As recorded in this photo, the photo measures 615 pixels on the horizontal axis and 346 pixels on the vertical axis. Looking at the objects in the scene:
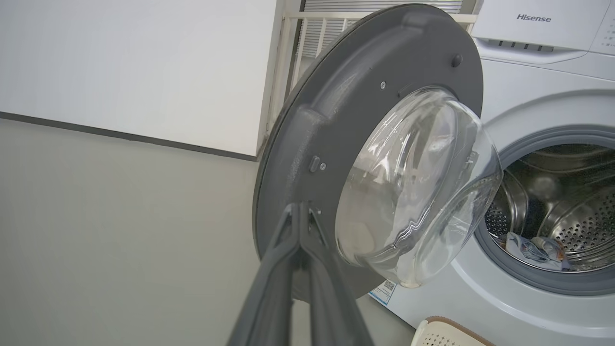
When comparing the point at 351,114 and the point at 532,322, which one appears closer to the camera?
the point at 351,114

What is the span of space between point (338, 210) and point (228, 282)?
551mm

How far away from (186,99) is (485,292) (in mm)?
1572

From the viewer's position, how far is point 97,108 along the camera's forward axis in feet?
4.379

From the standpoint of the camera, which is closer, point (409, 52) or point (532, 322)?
point (409, 52)

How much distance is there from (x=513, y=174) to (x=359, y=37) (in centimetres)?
74.1

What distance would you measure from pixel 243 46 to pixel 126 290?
1.253 meters

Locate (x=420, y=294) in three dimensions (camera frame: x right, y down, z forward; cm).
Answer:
(29.5, 32.9, 60.1)

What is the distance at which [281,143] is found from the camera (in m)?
0.217

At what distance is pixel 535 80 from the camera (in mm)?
396

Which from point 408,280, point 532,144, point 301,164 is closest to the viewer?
point 301,164

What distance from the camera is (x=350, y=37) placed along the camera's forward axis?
21.6 cm

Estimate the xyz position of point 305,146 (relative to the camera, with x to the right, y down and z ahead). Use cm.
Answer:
(-0.1, -1.9, 21.0)

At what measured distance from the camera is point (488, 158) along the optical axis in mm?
304

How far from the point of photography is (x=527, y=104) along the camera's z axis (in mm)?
412

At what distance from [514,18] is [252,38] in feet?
4.040

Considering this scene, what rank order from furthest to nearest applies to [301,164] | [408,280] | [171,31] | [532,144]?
[171,31] → [532,144] → [408,280] → [301,164]

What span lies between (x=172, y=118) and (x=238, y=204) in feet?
2.534

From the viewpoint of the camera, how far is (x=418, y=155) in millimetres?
254

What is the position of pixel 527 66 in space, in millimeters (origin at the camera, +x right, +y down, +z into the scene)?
(395, -184, 399)

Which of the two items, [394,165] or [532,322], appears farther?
[532,322]

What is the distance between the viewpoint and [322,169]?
0.743 feet

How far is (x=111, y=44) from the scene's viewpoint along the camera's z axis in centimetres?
123.5
